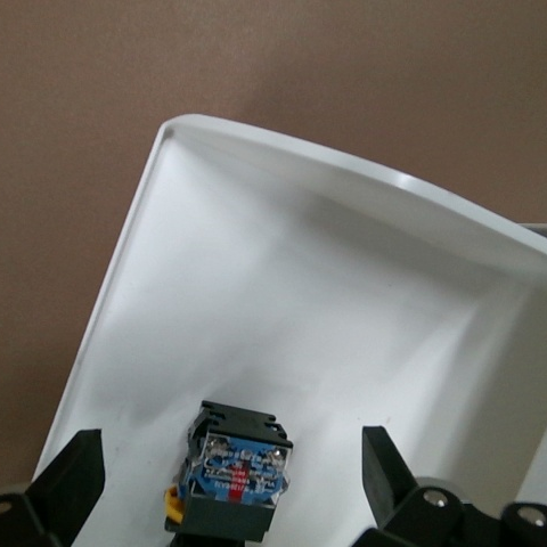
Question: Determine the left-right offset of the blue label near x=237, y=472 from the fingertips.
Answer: 0.003 m to the right

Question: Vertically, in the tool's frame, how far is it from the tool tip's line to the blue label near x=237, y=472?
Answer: 0.003 m down

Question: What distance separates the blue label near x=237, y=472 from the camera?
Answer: 0.144 m

